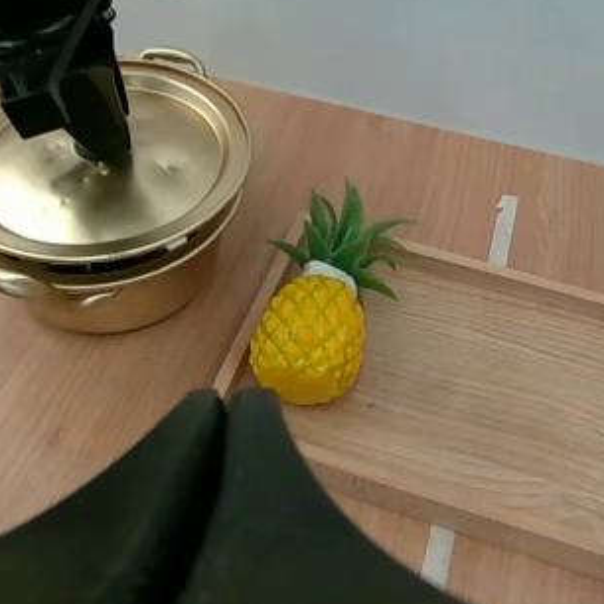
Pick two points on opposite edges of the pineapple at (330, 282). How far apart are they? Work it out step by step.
True size ≈ 12.6 cm
Edge pixels: (304, 403), (352, 183)
Size in the image = sqrt((352 - 304)^2 + (403 - 183)^2) = 225 px
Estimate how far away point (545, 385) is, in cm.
42.5
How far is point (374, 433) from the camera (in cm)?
40.0
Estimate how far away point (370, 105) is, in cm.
60.4
